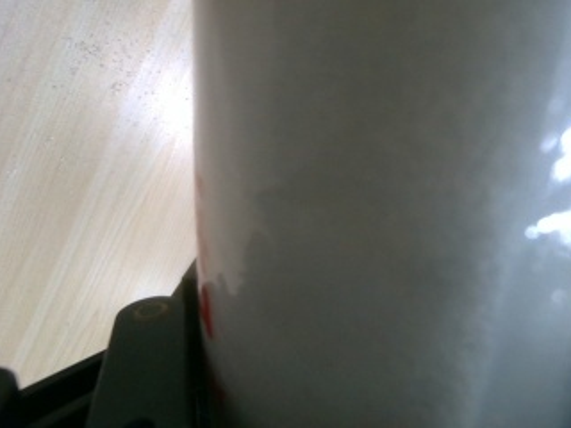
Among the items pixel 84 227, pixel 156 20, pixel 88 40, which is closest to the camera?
pixel 88 40

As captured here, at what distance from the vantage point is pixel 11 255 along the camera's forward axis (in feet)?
0.675

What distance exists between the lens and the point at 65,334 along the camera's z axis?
0.937ft

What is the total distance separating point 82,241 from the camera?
0.253m

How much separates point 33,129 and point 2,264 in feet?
0.236

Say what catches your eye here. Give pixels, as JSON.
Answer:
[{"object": "bag", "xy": [402, 214]}]

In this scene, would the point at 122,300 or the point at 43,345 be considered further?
the point at 122,300

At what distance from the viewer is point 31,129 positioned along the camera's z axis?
18.1 cm

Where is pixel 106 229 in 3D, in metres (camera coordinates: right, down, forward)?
(-0.120, 0.010, 0.271)

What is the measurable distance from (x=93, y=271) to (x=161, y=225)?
0.076 meters

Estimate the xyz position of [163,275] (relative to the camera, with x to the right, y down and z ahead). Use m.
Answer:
(-0.122, 0.062, 0.401)

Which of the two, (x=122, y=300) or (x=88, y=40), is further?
(x=122, y=300)

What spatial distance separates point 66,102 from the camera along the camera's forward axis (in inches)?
7.56

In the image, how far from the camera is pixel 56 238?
0.753 feet

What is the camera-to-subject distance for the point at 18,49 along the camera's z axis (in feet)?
0.522

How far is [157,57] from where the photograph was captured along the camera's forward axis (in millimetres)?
238

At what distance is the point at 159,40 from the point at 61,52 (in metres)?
0.067

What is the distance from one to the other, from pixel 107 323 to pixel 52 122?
20.4cm
